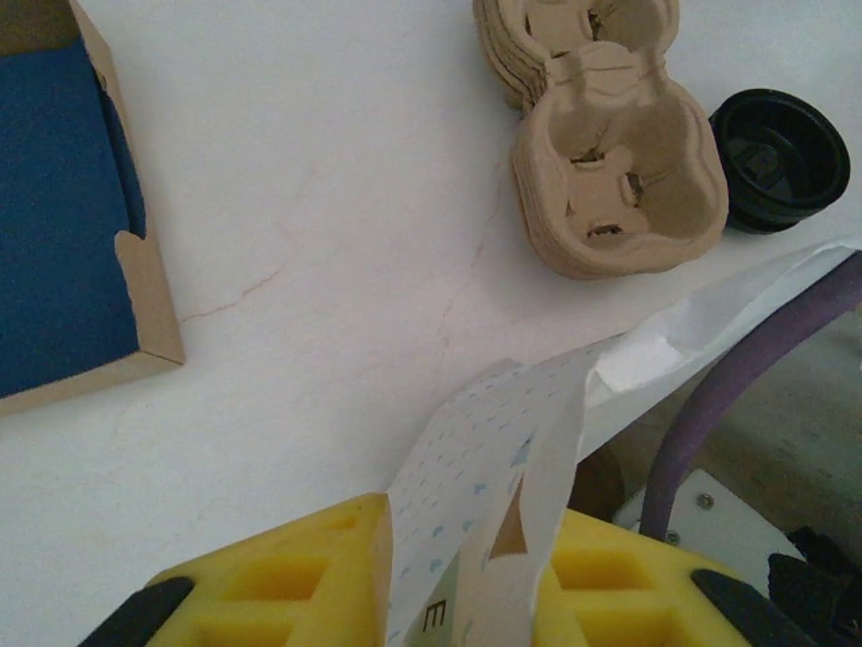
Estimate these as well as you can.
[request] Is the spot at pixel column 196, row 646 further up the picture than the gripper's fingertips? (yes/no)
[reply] no
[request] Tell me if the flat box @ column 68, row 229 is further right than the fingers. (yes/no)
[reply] no
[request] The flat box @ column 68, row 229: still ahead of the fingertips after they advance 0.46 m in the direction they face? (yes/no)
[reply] no
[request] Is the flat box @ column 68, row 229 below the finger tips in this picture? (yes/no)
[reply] no
